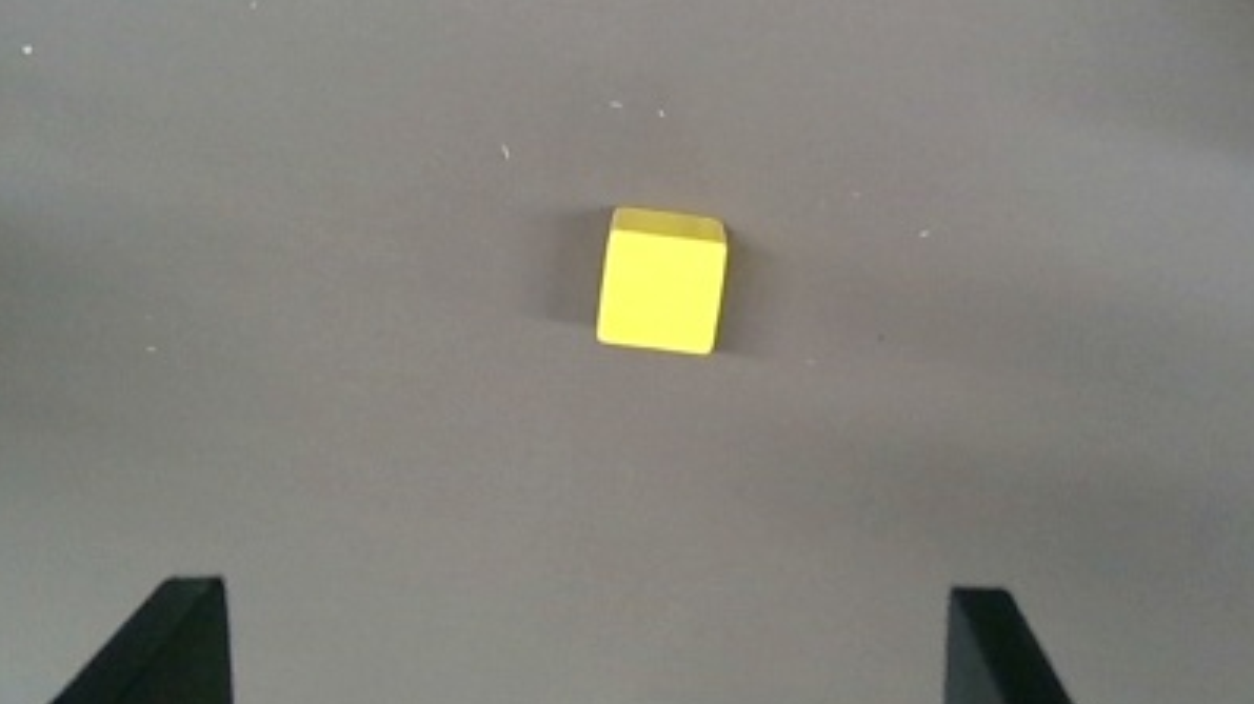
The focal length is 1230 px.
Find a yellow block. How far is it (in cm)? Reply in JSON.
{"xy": [668, 260], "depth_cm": 51.6}
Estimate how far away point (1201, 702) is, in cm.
59.8
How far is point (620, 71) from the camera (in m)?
0.549
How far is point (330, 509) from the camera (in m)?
0.589
